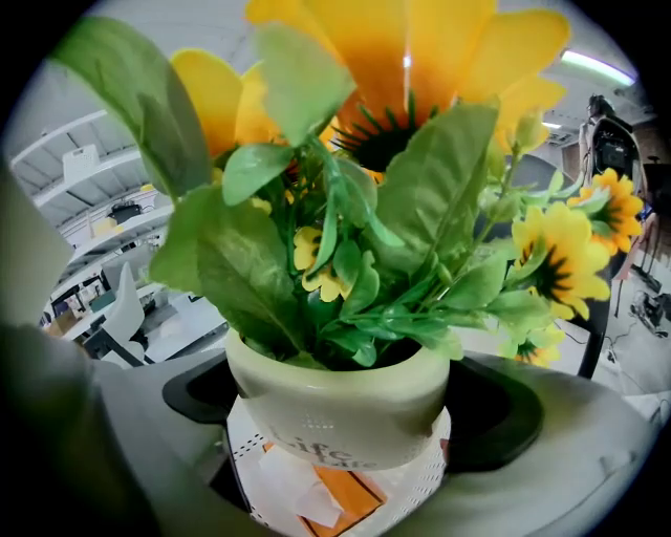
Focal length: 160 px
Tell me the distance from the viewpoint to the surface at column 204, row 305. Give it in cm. 91.0 centimetres or so.
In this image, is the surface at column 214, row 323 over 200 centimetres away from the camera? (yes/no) no
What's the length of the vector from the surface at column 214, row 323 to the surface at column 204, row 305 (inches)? Estimated: 6.5 inches.
